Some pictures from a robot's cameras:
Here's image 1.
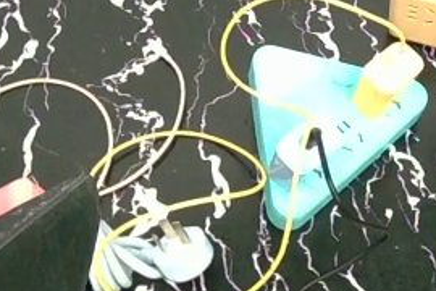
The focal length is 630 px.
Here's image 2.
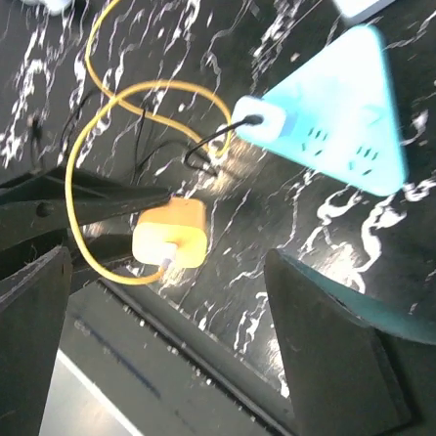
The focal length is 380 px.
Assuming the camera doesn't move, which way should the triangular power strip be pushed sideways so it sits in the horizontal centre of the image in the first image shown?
Left.

